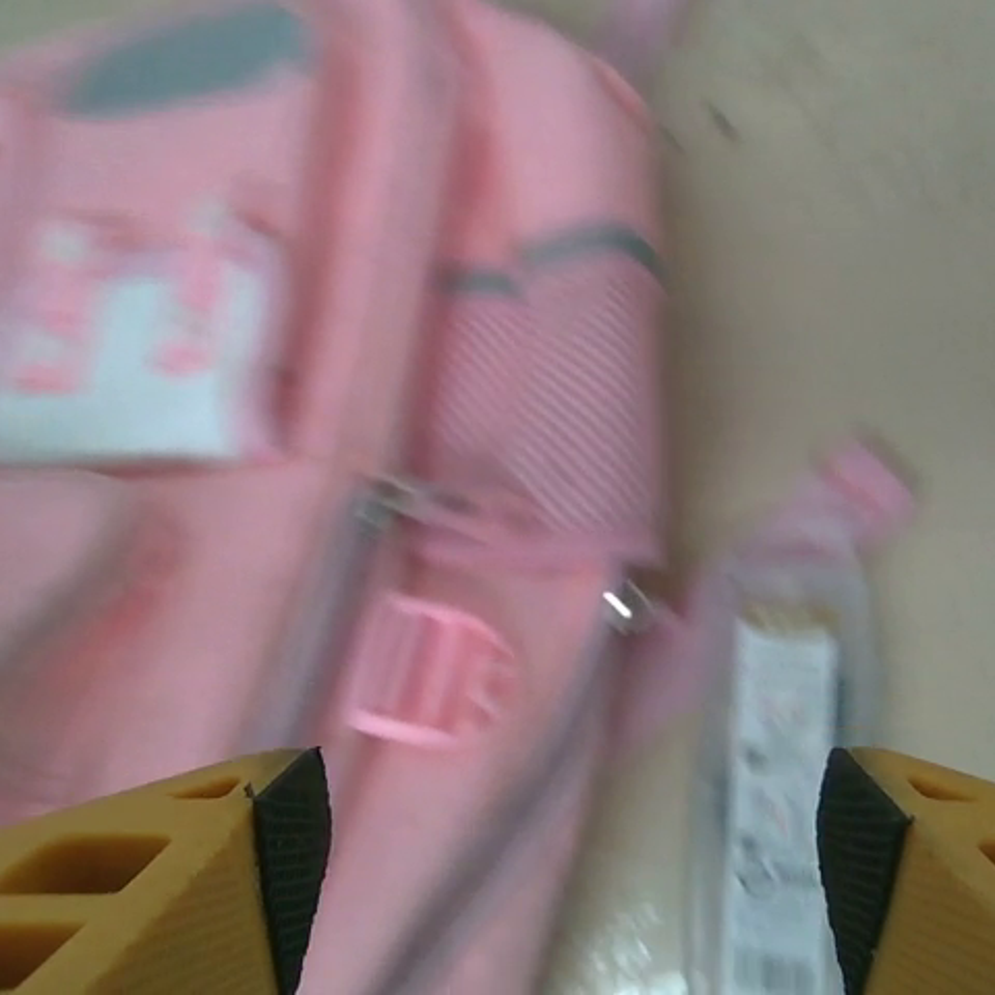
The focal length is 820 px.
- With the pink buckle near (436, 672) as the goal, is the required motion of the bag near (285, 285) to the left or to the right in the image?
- right
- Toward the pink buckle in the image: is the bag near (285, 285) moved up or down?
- down
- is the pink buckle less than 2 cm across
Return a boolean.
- false
